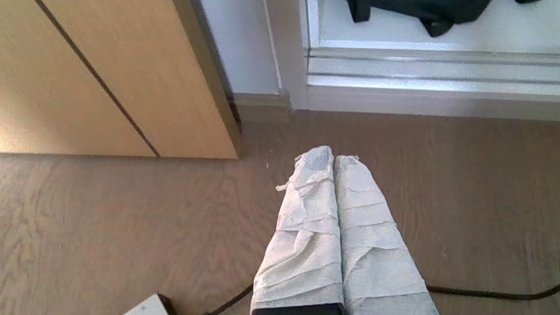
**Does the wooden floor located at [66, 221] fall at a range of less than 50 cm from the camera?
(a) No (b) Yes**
a

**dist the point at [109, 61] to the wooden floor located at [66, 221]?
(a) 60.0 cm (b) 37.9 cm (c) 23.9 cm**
b

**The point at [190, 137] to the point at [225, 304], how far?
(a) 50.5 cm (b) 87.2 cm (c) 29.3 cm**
c

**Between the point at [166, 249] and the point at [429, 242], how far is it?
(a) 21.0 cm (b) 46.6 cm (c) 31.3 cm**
b

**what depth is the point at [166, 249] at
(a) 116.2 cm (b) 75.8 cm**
b

